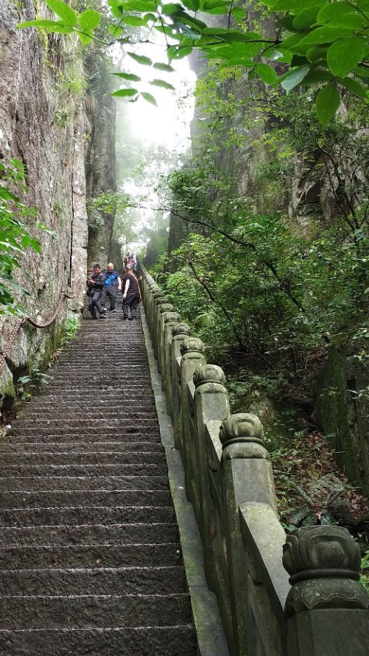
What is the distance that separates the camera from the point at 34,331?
7927mm

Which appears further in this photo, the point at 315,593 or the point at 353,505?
the point at 353,505

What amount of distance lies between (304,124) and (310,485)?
5197 mm

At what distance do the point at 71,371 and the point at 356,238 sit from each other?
463 cm

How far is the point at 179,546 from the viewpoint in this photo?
11.8 feet

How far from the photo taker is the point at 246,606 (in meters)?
2.20

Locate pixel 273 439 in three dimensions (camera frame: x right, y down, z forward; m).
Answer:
(1.06, 1.33, 6.65)

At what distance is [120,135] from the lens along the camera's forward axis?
1388 inches

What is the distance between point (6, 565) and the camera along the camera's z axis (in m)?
3.57

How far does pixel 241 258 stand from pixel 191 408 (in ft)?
13.6

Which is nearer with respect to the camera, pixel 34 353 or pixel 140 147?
pixel 34 353

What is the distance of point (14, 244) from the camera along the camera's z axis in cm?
334

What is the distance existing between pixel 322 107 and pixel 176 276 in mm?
10963

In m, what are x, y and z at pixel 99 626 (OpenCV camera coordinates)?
(-0.47, 1.64, 3.00)

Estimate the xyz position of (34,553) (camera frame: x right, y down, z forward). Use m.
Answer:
(-0.99, 1.48, 3.59)

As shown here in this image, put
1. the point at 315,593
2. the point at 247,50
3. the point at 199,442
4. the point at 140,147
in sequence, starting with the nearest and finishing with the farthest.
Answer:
the point at 247,50 < the point at 315,593 < the point at 199,442 < the point at 140,147

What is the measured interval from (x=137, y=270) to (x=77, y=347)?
63.8 feet

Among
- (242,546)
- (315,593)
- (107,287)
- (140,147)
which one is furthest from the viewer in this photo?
(140,147)

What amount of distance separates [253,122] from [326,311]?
4917mm

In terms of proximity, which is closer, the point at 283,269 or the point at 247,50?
the point at 247,50

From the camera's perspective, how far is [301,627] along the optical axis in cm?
146

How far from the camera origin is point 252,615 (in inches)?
83.3

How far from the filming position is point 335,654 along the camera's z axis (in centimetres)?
141
